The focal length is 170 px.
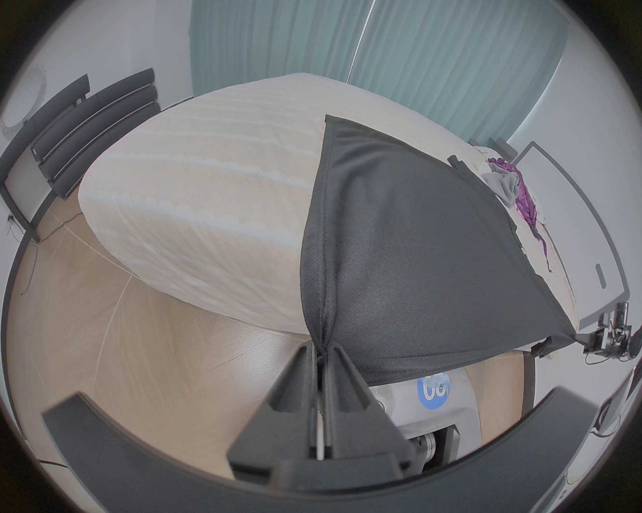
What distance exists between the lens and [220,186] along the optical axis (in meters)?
0.169

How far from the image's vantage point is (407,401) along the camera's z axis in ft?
0.782

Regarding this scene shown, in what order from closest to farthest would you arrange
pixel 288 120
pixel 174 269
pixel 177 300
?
1. pixel 174 269
2. pixel 288 120
3. pixel 177 300

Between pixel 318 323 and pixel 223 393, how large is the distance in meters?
0.511

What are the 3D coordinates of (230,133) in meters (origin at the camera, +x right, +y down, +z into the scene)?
(-0.145, -0.200, 0.224)

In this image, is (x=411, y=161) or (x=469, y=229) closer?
(x=469, y=229)

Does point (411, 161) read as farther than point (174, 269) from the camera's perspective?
Yes

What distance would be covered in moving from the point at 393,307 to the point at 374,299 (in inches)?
0.85

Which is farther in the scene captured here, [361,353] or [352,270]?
[352,270]

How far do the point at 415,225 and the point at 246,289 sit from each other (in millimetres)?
239

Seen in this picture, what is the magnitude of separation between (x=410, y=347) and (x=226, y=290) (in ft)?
0.823

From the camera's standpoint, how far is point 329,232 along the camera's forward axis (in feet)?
0.529

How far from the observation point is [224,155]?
0.192m

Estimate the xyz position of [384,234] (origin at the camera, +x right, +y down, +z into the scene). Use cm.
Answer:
(7.0, -2.5, 18.4)

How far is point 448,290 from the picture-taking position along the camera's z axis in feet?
0.574

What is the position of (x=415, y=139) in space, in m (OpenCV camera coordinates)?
(0.295, -0.367, 0.435)

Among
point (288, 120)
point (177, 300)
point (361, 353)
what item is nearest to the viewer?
point (361, 353)

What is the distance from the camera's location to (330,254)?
0.152 metres

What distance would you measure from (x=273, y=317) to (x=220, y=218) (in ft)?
0.674

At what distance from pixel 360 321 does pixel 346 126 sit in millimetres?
366

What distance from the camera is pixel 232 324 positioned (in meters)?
0.471

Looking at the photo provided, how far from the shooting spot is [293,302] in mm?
233

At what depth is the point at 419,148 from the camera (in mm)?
388
